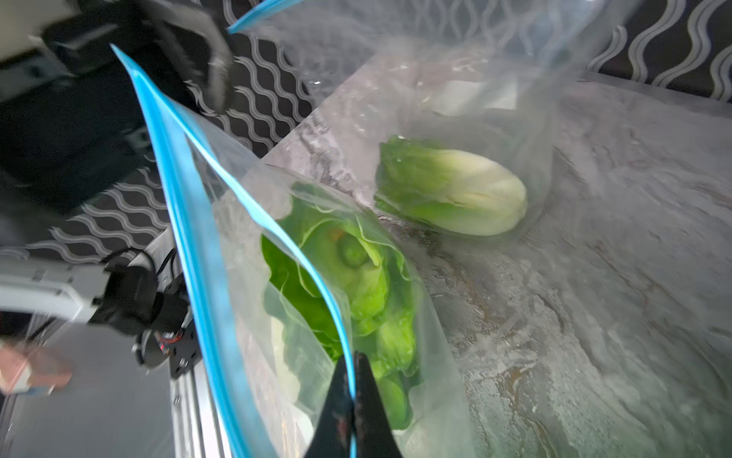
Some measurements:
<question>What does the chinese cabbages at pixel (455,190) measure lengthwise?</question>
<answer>About 17.9 cm, I think.</answer>
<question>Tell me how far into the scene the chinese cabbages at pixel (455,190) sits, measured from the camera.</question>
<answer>Around 29.3 cm.</answer>
